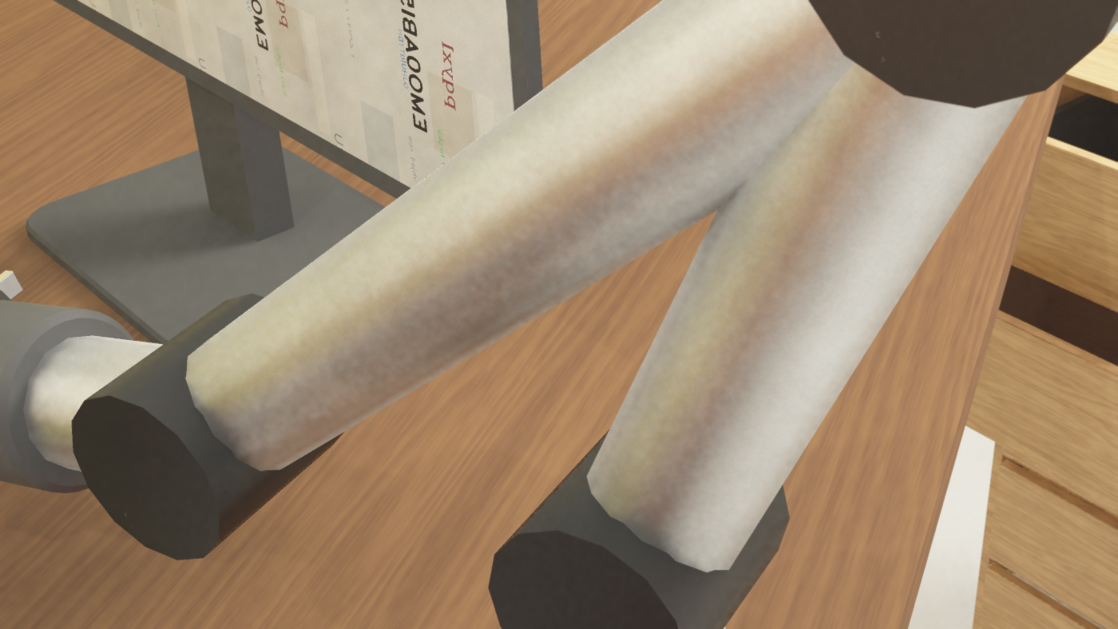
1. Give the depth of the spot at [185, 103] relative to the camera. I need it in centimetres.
Estimated at 109.2 centimetres.
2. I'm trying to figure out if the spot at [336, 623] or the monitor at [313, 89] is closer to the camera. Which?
The spot at [336, 623].
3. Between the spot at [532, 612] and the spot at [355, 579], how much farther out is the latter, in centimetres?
Approximately 21.7 centimetres.
